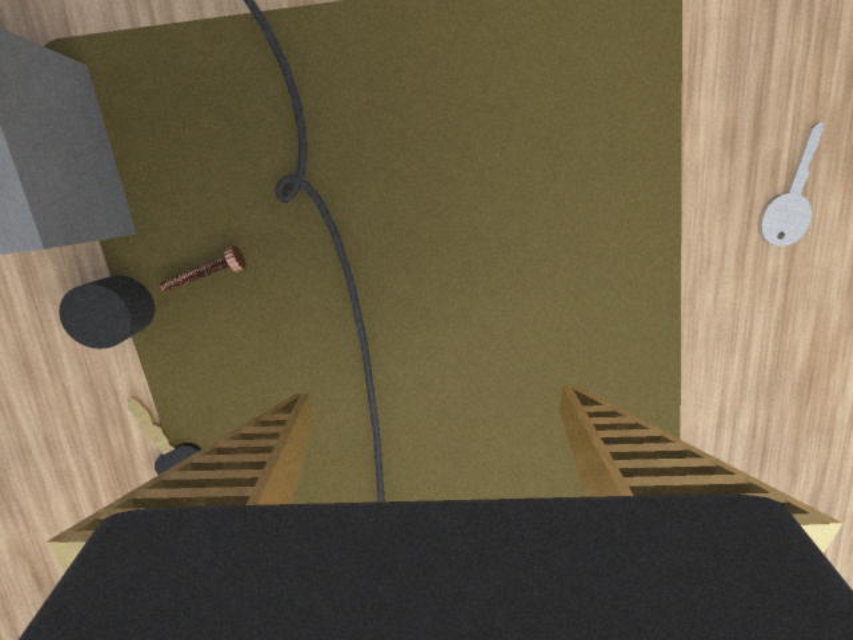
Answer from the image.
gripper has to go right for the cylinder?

no

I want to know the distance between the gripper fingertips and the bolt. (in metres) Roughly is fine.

about 0.13 metres

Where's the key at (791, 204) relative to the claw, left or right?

right

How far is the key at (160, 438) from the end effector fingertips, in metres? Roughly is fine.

about 0.17 metres

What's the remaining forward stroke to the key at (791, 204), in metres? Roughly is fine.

about 0.12 metres

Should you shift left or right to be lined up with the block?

left

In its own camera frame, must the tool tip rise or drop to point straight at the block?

up

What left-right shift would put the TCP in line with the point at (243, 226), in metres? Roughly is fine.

left 0.08 metres

